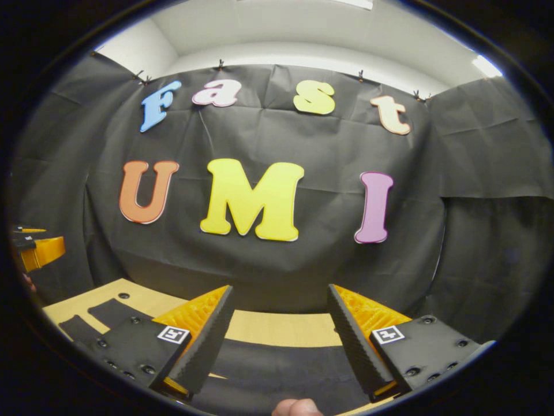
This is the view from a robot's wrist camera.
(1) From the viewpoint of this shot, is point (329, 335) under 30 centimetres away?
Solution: nope
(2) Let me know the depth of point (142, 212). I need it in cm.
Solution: The camera is 59.0 centimetres from point (142, 212).
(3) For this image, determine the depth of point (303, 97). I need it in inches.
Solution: 28.6 inches, roughly.
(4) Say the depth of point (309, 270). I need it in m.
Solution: Around 0.580 metres.
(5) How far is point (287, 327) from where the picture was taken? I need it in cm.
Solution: It's 51.6 centimetres away.
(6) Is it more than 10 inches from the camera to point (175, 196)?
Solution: yep
